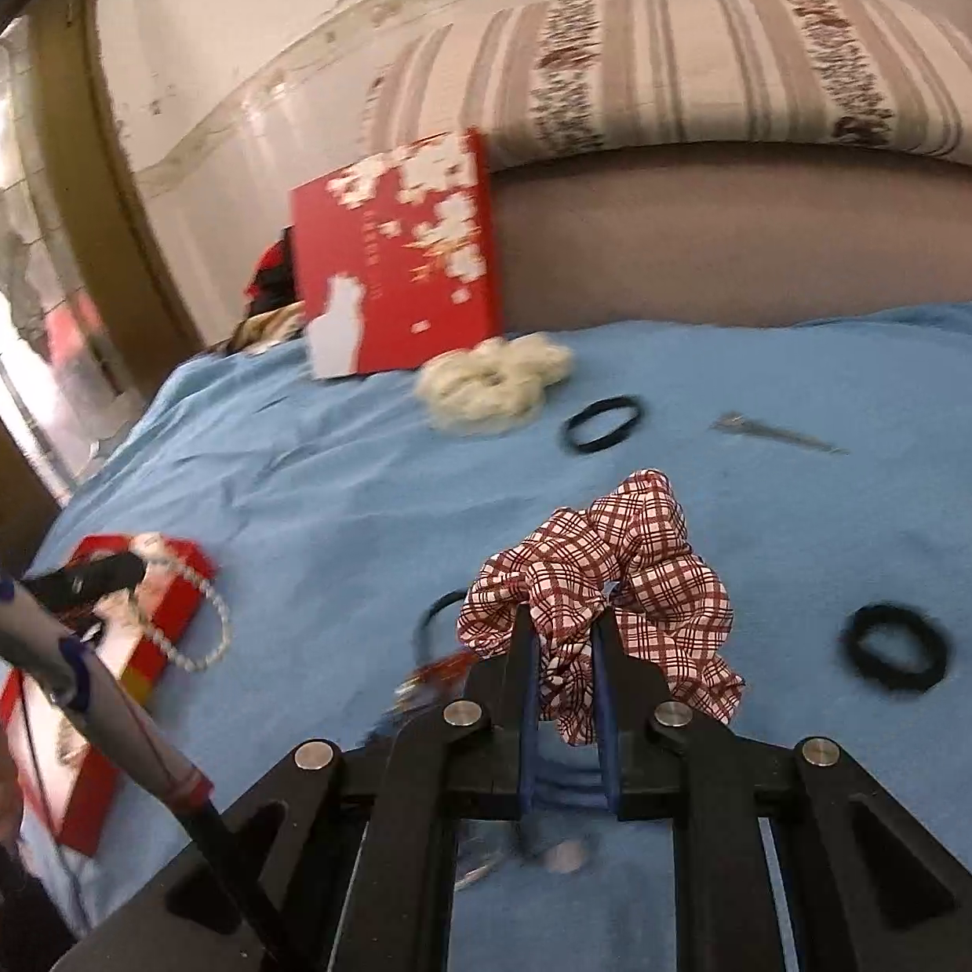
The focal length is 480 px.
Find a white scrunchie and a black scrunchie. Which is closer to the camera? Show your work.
White scrunchie: pixel (486, 389), depth ≈ 35.1 cm
Black scrunchie: pixel (873, 616), depth ≈ 17.8 cm
Compare the depths: 17.8 < 35.1
Closer to the camera: black scrunchie
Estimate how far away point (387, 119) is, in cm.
40.2
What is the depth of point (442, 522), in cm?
28.1
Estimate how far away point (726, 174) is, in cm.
36.5
